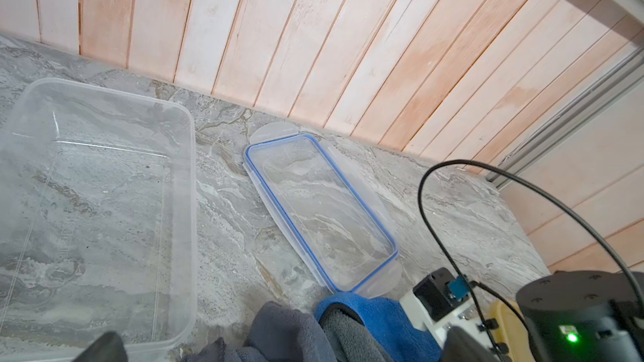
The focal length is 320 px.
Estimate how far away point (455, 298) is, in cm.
26.7
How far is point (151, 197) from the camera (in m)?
0.357
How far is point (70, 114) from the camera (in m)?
0.382
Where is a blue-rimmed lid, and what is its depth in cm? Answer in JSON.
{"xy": [335, 231], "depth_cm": 43.9}
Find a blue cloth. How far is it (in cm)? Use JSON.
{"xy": [411, 347], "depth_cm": 33.5}
